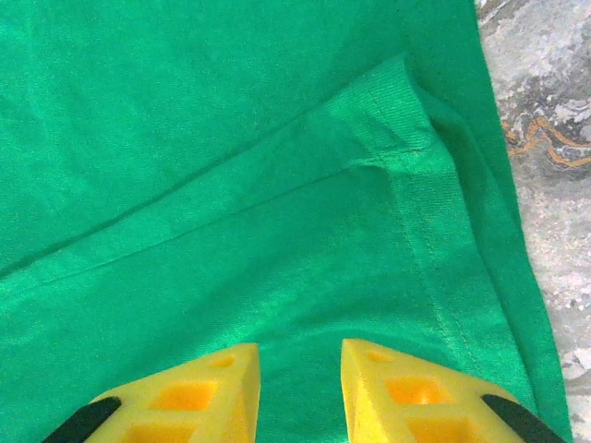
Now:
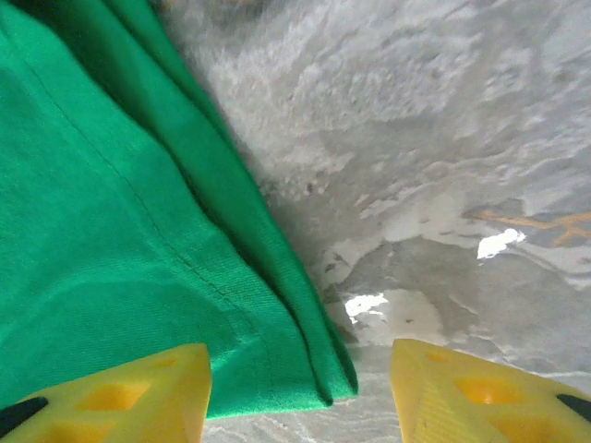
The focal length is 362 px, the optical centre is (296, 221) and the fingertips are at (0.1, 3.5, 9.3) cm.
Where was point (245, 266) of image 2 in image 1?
[515, 351]
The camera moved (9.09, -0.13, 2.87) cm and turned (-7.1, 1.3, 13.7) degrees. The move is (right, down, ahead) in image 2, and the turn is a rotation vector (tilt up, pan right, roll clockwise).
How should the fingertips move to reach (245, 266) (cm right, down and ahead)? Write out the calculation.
Same point in image 1: (515, 351)
Lens distortion: small
Without the rotation = (515, 351) rotated by (7.1, -1.3, -13.7) degrees = (517, 250)
Disparity in x = 517 - 245 = 272 px
Pixels from centre = 517 - 296 = 221 px
Depth = (focal length * move right - pixels from centre * move ahead) / disparity = (362 * 9.09 - 221 * 2.87) / 272 = (3290.58 - 634.27) / 272 = 2656.31 / 272 = 9.8 cm
Right of the camera = (x - centre x) * depth / focal length = (245 - 296) * 9.8 / 362 = -1.4 cm
Down from the camera = (y - centre y) * depth / focal length = (266 - 221) * 9.8 / 362 = 1.2 cm
From the fingertips = (right, down, depth) - fingertips = (-1.4, 1.2, 9.8) - (0.1, 3.5, 9.3) = (-1.5, -2.3, 0.5) cm
Is that point where the fingertips would close? no
